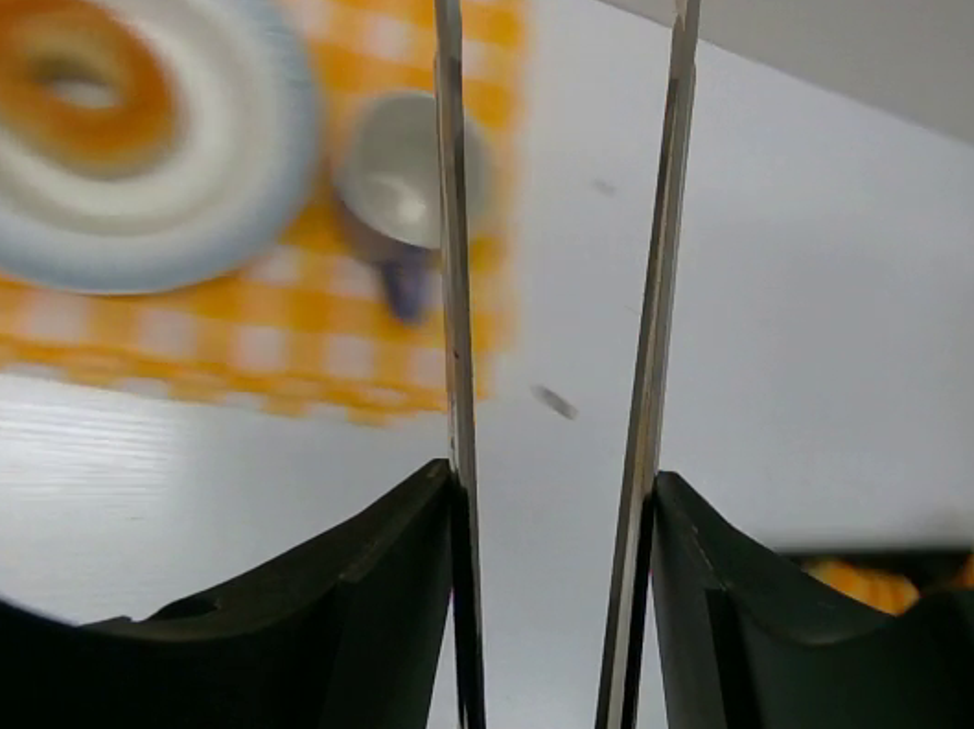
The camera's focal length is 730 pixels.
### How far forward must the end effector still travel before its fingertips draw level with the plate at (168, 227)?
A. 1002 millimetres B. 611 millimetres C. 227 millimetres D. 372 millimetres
C.

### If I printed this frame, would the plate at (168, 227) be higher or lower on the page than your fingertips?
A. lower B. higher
B.

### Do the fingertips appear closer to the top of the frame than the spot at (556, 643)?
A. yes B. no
A.

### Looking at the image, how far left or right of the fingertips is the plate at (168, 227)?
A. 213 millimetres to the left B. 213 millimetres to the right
A.

